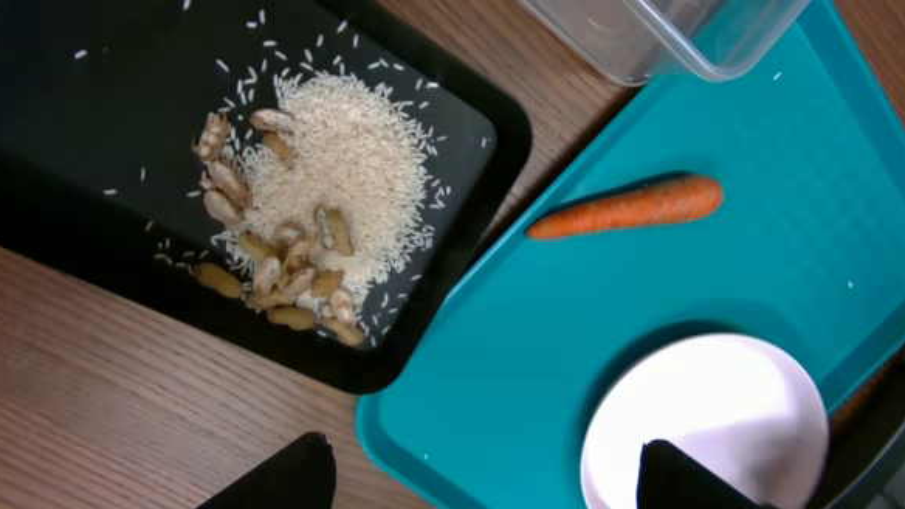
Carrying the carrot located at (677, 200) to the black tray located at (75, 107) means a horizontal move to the left in the frame.
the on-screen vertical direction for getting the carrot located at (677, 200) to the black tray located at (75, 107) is up
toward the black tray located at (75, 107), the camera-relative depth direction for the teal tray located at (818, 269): closer
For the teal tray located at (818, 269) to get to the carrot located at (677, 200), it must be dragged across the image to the left.
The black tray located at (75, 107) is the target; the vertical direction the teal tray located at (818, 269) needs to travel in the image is up.
